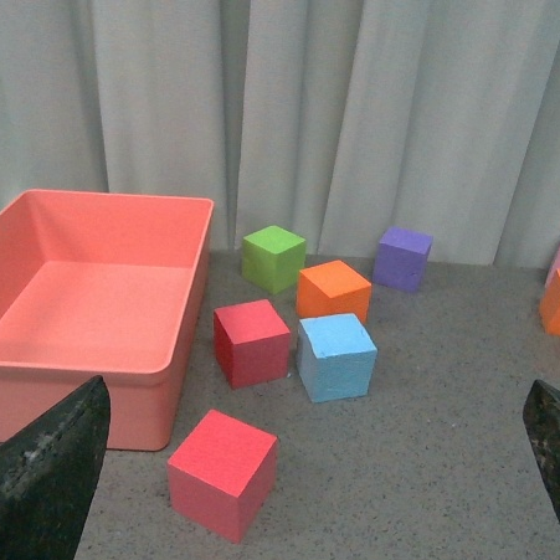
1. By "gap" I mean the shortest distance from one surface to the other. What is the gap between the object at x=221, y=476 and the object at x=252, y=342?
About 90 millimeters
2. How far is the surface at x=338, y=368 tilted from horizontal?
About 88 deg
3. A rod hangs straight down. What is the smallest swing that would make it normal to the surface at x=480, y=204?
About 89 deg
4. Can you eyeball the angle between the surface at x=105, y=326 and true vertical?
About 89 deg
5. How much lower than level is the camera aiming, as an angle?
About 31 deg
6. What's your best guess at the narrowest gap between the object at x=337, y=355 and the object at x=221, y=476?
About 103 millimeters
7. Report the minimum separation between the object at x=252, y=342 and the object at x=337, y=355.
About 10 millimeters
